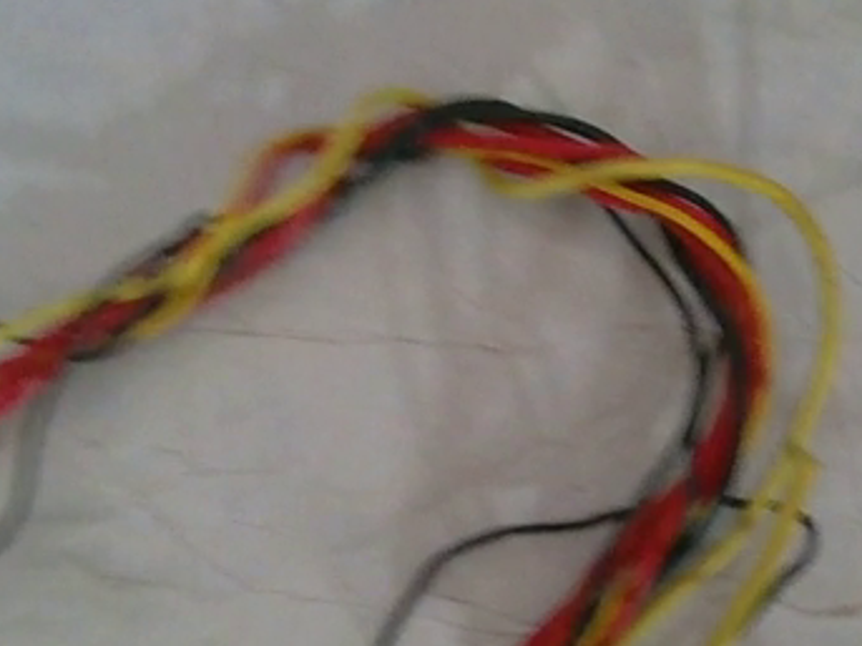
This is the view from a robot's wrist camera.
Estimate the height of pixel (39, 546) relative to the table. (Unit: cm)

0.0 centimeters

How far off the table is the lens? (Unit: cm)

18.4 centimeters

